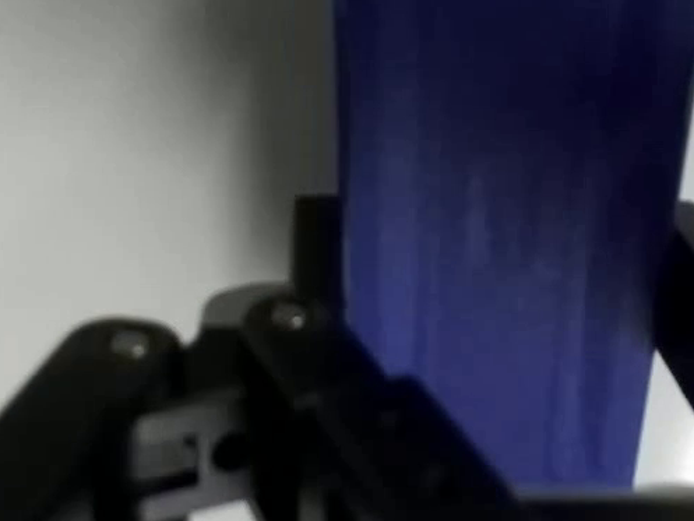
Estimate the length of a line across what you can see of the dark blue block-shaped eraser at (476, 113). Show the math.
Physical size ≈ 4.8 cm
Opposite edges: (340, 113), (689, 113)
Size in the image = 689 − 340 = 349 px
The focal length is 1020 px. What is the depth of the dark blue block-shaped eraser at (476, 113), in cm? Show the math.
Depth = focal length × physical size / size in the image = 1020 × 4.8 / 349 = 14.0 cm
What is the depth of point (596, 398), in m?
0.161
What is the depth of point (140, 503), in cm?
11.5
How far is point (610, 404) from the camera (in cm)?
16.1
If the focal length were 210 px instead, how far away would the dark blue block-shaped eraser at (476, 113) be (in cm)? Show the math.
Depth = focal length × physical size / size in the image = 210 × 4.8 / 349 = 2.9 cm
